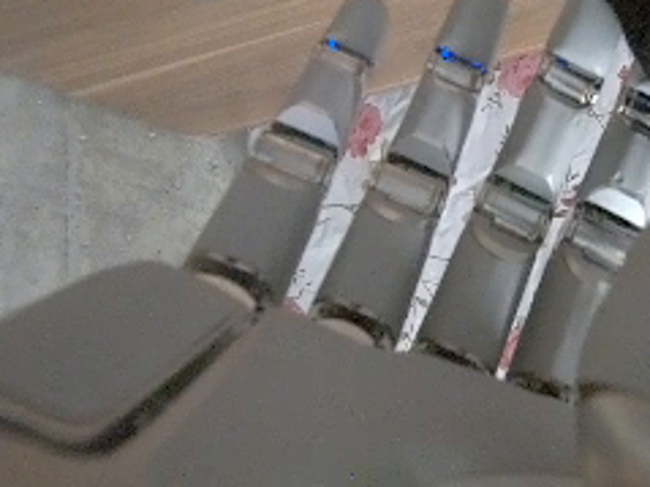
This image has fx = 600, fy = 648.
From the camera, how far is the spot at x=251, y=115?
Depth: 0.744 m.
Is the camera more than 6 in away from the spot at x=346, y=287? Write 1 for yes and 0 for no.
0
